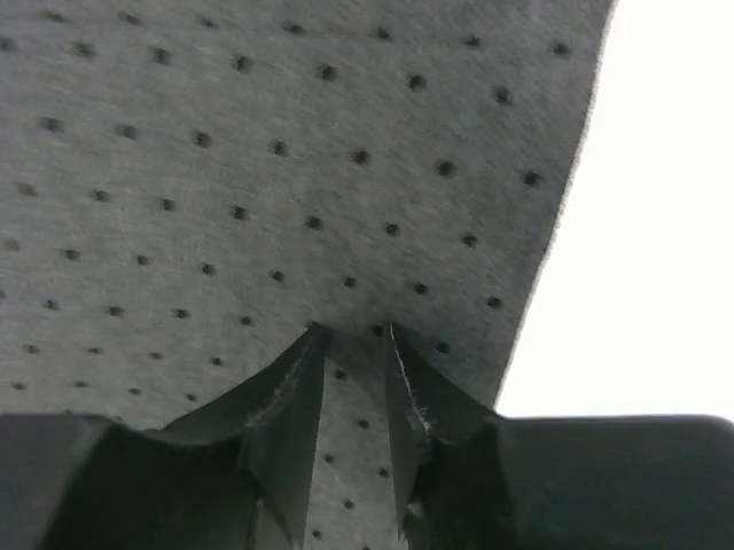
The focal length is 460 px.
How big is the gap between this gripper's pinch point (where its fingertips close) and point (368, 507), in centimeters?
7.0

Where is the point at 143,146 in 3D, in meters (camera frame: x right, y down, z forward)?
(-0.062, -0.036, 0.124)

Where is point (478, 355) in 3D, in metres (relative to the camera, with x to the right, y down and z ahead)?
(0.033, 0.023, 0.137)

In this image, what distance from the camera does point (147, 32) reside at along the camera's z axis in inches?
4.45

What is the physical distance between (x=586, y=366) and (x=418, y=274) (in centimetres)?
6.2

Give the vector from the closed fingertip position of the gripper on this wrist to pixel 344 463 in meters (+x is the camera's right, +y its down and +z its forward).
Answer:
(-0.004, 0.047, 0.012)

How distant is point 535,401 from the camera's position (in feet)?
0.486

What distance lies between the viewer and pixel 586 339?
5.38 inches

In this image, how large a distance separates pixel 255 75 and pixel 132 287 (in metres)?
0.076

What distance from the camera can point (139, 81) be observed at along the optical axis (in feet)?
0.385

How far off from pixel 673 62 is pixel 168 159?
0.131 metres

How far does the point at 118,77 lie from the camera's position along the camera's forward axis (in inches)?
4.64

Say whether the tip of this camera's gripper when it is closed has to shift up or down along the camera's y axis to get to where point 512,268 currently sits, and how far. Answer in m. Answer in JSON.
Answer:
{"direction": "up", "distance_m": 0.022}

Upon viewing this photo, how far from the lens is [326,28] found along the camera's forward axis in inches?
4.23

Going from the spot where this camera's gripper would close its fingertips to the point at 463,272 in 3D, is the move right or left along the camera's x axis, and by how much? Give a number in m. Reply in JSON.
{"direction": "right", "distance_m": 0.032}

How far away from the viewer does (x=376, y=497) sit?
0.166m

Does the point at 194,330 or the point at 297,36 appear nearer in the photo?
the point at 297,36

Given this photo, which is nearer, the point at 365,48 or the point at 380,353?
the point at 365,48

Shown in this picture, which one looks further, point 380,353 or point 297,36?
point 380,353

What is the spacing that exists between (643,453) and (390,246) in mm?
98

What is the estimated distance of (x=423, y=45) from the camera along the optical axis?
106mm

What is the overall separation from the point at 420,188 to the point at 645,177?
0.193 feet

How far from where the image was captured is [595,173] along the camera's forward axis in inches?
4.70

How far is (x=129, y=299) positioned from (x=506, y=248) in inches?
4.58

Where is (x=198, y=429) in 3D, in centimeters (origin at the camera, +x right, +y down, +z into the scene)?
(-2.6, 2.3, 6.9)
